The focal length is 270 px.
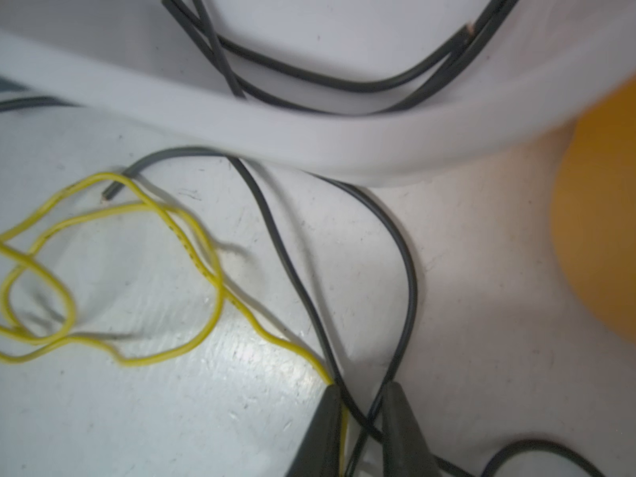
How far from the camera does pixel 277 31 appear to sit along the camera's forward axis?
0.351 ft

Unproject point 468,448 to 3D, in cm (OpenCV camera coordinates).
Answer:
(5.2, 6.9, 8.4)

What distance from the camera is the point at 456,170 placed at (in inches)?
3.60

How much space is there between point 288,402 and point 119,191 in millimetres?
104

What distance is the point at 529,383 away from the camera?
0.081m

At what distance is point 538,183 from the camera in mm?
82

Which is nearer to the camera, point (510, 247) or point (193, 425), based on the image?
point (510, 247)

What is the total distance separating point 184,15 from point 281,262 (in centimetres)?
9.3

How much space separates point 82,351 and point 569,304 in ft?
0.622

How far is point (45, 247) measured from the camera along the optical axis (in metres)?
0.131

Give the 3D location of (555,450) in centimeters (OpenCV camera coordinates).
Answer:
(7.7, 6.5, 7.5)

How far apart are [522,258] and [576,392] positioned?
0.045 m

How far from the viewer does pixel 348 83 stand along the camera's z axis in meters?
0.095

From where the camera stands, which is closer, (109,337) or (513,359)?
(513,359)

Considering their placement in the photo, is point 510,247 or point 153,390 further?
point 153,390

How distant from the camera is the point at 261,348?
0.106 m

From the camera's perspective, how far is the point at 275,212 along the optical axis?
106 millimetres
